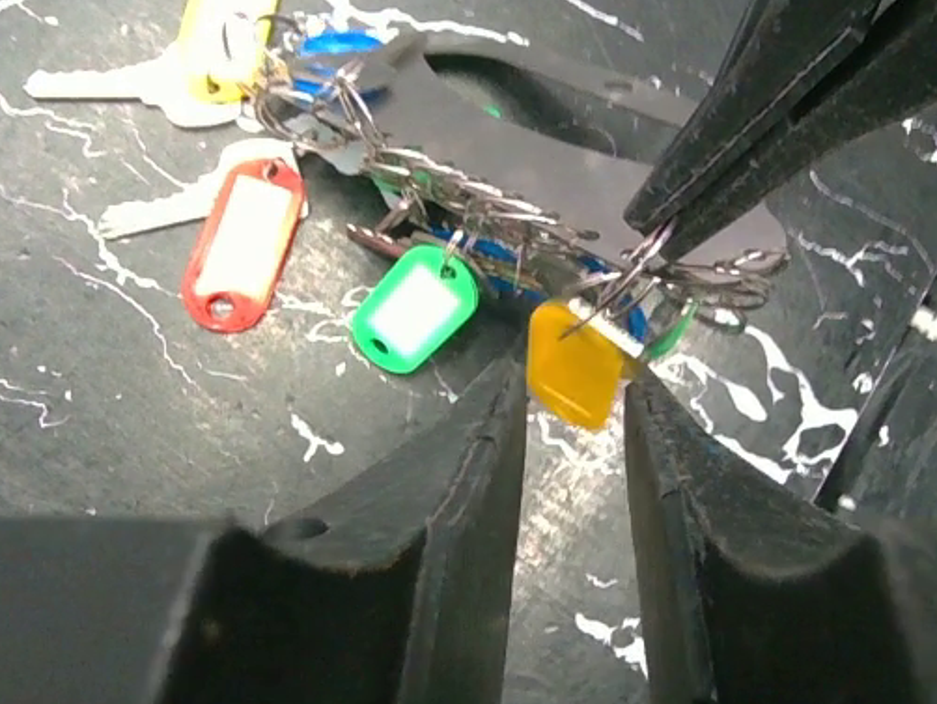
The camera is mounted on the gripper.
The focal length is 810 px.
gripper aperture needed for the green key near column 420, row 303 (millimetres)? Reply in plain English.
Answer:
Close to 22 millimetres.
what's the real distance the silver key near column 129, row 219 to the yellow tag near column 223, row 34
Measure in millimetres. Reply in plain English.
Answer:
Best guess: 59 millimetres.
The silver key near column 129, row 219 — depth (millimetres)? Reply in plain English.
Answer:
Around 211 millimetres.
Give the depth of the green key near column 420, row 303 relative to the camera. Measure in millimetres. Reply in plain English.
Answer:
204 millimetres or so.
